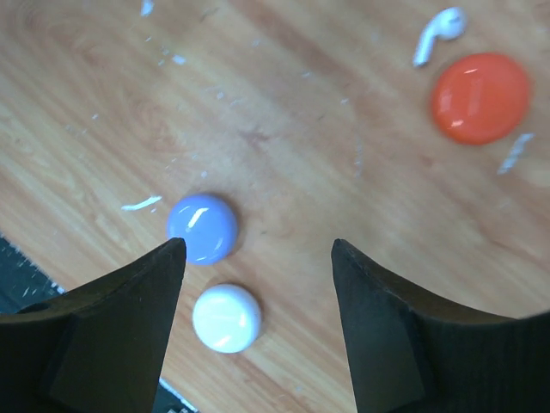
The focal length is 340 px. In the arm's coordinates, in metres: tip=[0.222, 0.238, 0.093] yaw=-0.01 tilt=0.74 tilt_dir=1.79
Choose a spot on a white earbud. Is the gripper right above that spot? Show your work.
White earbud: at (449, 23)
Going straight down, the gripper lands at: (287, 215)
Gap right in the image ≈ 0.092 m
Gap up in the image ≈ 0.114 m
Image right, in the arm's axes = (cos(yaw), sin(yaw)) = (cos(-0.01), sin(-0.01)) = (1.000, -0.010)
Image up, in the arm's axes = (-sin(yaw), cos(yaw)) = (0.010, 1.000)
Move = gap right · image right + gap up · image up = 0.092 · (1.000, -0.010) + 0.114 · (0.010, 1.000) = (0.093, 0.113) m
New position = tip + move = (0.222, 0.238) + (0.093, 0.113) = (0.315, 0.351) m
Distance to move = √(0.093² + 0.113²) = 0.146 m
Lined up (within 0.02 m)? 0.146 ≥ 0.02, so no
